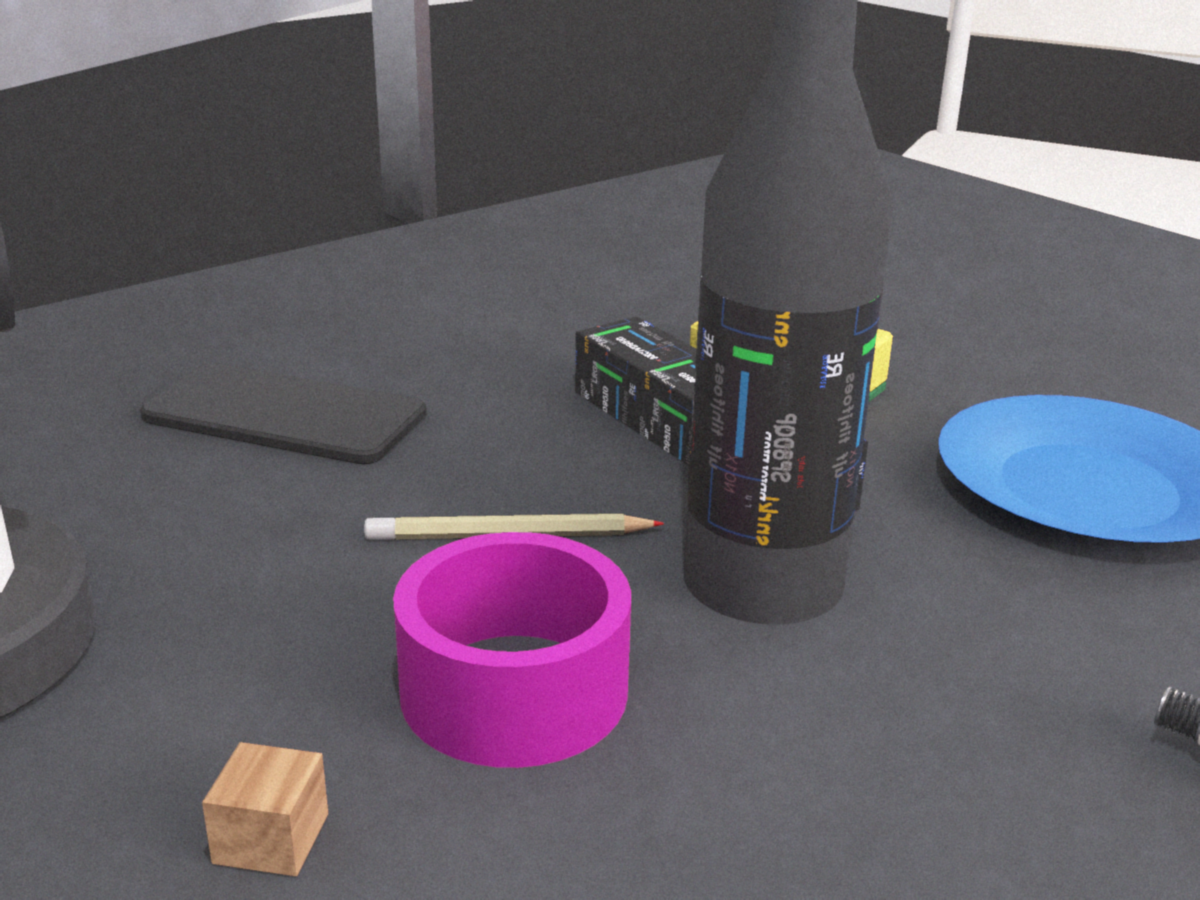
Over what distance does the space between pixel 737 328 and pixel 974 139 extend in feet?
5.092

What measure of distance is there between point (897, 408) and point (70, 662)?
0.479m

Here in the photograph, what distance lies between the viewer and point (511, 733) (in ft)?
1.633

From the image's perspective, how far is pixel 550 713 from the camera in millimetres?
497

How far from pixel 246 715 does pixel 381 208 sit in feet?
8.731

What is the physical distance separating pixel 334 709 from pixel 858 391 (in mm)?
252

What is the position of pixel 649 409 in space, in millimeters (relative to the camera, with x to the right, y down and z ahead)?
(28, -23, 738)

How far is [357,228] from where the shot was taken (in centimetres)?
294.9

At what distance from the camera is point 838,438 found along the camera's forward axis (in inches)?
21.85

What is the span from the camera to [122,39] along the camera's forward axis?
441.7cm

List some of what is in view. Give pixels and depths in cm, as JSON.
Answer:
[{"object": "block", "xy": [266, 809], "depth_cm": 44.1}]

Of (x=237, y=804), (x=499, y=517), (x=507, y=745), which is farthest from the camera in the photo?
(x=499, y=517)

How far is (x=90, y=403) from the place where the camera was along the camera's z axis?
774 mm

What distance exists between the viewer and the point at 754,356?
535 mm

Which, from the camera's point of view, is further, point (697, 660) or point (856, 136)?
point (697, 660)

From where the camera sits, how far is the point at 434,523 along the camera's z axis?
64.5cm

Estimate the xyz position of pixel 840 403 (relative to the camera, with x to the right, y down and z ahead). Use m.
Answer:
(0.100, -0.019, 0.547)

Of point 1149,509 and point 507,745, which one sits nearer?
point 507,745
